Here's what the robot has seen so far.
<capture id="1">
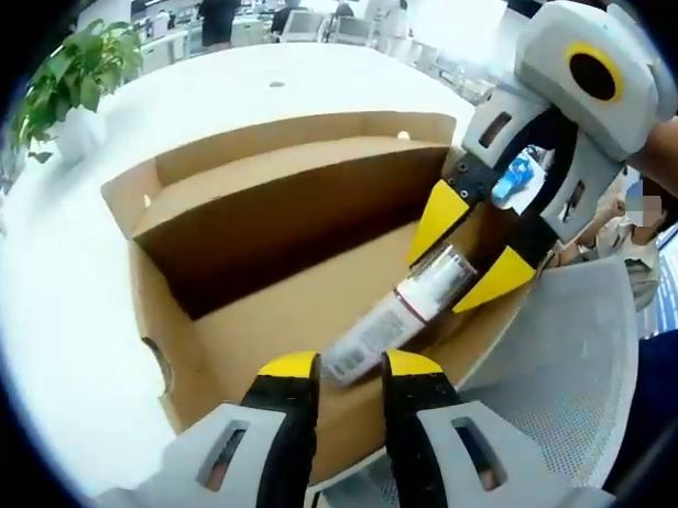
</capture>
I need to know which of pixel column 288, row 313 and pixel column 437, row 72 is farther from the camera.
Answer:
Pixel column 437, row 72 is more distant.
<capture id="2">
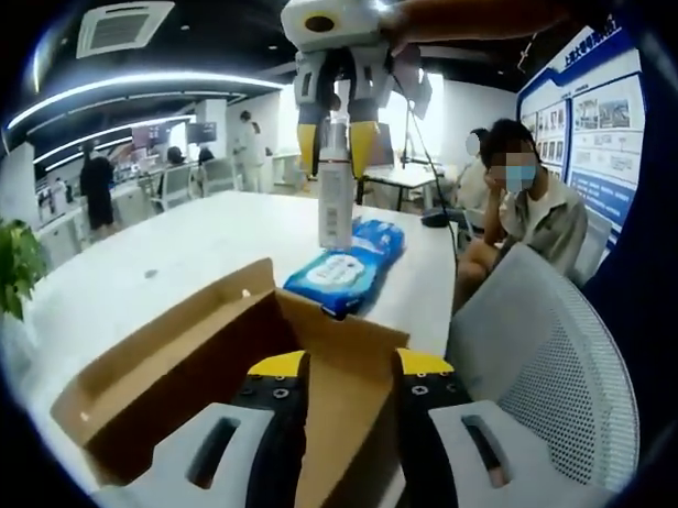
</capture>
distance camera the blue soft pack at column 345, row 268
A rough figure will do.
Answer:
I'd estimate 15in.
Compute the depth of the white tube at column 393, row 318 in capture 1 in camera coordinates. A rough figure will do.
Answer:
Roughly 5in.
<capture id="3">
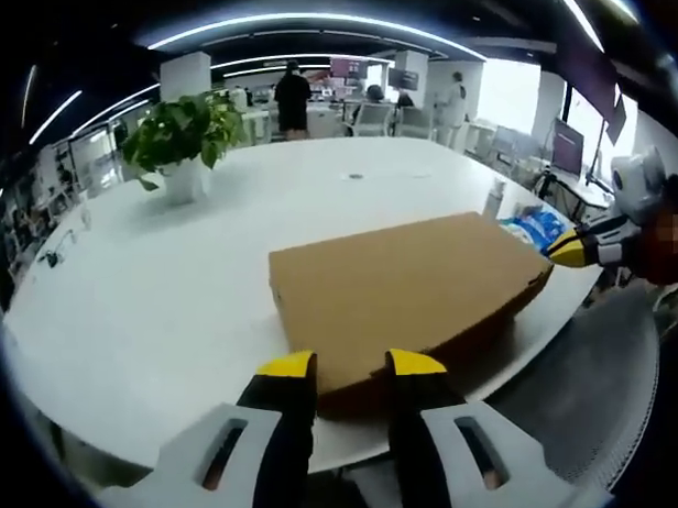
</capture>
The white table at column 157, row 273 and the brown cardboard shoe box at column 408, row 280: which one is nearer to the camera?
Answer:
The brown cardboard shoe box is closer.
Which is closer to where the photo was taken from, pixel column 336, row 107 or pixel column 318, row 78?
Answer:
Pixel column 336, row 107 is closer to the camera.
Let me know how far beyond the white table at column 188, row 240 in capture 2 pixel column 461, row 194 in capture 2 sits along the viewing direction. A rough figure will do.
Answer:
by 42in
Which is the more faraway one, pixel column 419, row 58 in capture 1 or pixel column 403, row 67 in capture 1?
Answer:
Pixel column 419, row 58 in capture 1 sits farther back.
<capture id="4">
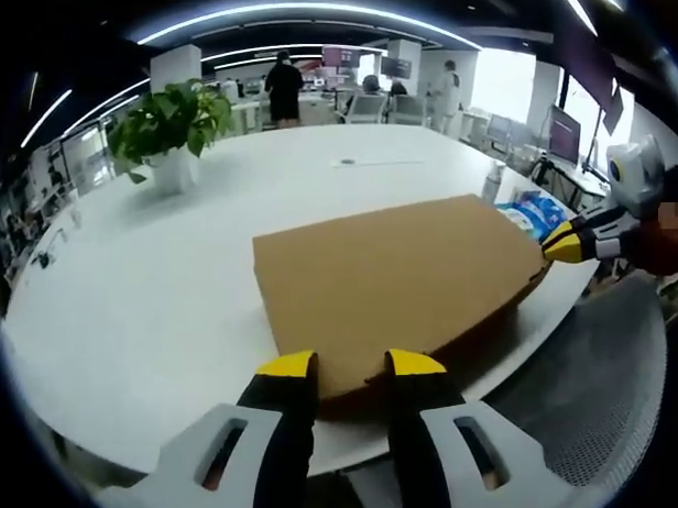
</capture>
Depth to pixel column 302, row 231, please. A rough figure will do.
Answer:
Depth: 8in.
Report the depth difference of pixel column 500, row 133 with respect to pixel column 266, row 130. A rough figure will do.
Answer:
Roughly 21in.
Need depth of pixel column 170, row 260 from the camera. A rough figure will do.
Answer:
Approximately 12in.
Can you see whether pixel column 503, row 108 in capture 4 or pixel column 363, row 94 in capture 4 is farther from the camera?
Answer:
It would be pixel column 503, row 108 in capture 4.
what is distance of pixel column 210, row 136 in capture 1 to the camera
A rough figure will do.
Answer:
Its depth is about 8in.
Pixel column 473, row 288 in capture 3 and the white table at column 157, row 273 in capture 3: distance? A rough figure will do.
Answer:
Best guess: 19in.
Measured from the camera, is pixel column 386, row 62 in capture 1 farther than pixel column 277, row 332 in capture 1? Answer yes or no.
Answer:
Yes
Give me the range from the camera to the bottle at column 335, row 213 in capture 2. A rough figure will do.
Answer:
The depth is 8in.
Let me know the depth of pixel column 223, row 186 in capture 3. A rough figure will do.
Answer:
I'd say 24in.
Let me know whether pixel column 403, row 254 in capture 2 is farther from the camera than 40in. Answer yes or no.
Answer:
No
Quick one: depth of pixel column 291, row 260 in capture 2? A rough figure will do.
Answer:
Roughly 20in.
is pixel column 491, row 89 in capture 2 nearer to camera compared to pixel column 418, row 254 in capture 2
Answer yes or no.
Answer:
No
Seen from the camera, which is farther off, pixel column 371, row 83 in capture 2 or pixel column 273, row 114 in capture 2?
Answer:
Pixel column 273, row 114 in capture 2, it's more distant.
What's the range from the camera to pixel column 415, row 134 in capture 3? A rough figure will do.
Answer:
About 112in.
